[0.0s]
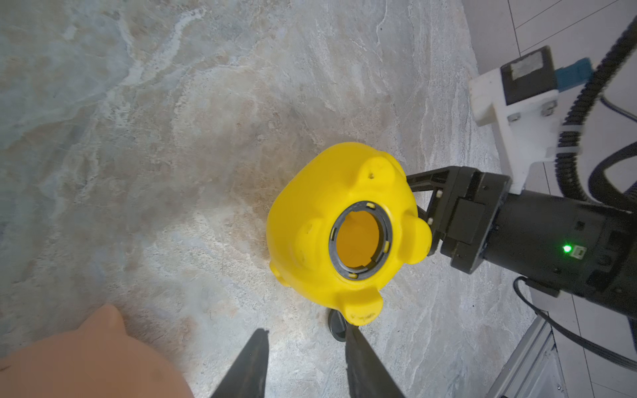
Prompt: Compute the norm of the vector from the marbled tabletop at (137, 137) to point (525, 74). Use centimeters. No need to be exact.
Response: 28 cm.

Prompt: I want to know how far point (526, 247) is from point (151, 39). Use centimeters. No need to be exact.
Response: 30 cm.

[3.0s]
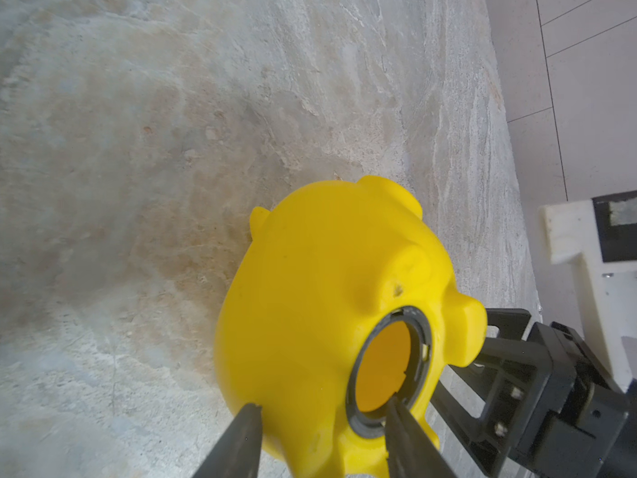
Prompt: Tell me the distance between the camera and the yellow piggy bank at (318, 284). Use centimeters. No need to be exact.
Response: 9 cm.

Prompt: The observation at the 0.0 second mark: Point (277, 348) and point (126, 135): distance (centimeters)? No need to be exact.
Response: 20 cm.

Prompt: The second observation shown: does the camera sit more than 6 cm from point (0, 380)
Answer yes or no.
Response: Yes.

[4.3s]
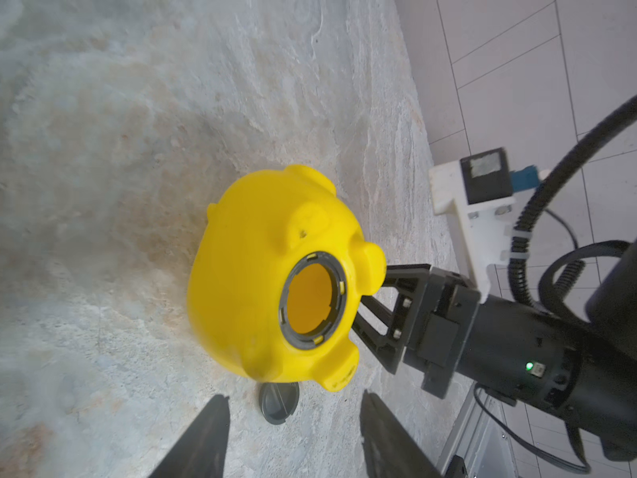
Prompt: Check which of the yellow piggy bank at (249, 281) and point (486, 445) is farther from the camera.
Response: Point (486, 445).

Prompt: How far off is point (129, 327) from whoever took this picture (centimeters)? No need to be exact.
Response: 14 cm.

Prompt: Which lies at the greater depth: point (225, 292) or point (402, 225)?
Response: Point (402, 225).

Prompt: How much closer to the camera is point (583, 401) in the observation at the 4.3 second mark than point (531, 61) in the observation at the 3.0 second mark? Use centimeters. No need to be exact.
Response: 27 cm.

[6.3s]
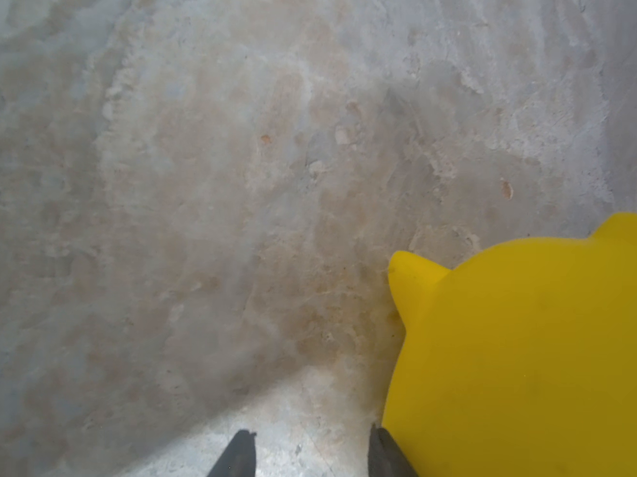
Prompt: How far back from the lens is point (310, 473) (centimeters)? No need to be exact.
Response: 11 cm.

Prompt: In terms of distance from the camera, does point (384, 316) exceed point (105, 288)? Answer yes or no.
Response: Yes.

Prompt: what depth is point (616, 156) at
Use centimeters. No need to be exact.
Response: 20 cm.

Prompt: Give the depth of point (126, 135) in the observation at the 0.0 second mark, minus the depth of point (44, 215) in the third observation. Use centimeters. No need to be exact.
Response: 3 cm.

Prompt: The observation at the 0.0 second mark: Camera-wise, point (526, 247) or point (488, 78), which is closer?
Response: Point (526, 247).

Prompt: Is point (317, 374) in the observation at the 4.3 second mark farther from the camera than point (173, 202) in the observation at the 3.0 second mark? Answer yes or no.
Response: No.

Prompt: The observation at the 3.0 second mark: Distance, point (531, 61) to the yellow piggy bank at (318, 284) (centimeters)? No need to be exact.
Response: 51 cm.

